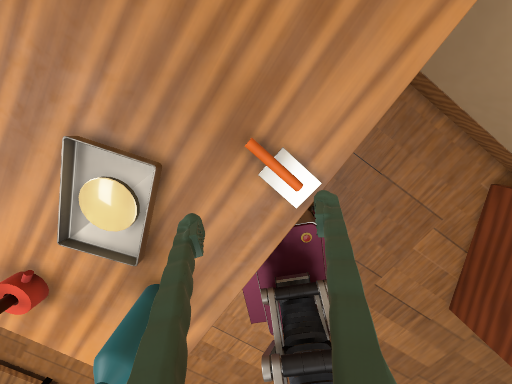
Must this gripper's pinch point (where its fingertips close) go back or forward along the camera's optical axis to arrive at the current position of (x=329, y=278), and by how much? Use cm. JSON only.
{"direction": "back", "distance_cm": 9.5}

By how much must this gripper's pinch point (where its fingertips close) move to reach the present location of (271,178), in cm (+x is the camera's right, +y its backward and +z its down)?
(2.2, -12.2, -4.0)

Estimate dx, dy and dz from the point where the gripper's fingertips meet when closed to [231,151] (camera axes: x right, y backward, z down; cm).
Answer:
(-3.8, -11.8, -8.0)

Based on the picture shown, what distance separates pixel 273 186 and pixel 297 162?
0.050 meters

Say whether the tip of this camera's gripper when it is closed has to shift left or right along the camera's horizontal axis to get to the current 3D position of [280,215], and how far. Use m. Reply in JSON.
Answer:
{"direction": "right", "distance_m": 0.038}

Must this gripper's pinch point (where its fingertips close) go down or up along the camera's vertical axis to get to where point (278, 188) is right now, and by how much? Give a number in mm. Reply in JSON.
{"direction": "up", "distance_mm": 25}

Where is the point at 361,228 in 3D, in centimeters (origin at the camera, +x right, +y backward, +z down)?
(61.1, -113.6, 21.1)

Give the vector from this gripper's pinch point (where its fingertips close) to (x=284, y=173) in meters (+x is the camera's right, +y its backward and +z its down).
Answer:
(0.039, -0.109, -0.046)

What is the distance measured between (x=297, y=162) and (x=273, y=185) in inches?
1.92

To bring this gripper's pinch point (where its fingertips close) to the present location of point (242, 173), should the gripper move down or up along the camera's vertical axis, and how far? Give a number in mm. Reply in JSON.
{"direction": "up", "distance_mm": 48}

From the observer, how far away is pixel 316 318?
0.705m

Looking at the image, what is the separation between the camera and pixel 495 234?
103.1cm

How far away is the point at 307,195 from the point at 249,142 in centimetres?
11.8

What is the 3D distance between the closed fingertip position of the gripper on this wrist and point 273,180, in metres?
0.131

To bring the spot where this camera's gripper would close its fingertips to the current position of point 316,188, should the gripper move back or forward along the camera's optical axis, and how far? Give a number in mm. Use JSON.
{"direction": "forward", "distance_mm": 123}

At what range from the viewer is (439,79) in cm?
79.4

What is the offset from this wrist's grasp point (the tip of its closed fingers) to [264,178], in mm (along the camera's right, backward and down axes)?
(11, -123, -40)

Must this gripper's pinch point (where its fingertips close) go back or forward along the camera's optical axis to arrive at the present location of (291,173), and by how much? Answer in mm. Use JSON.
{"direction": "forward", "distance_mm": 116}

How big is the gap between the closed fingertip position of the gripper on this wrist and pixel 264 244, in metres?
0.178

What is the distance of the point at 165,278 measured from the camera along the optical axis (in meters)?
0.096
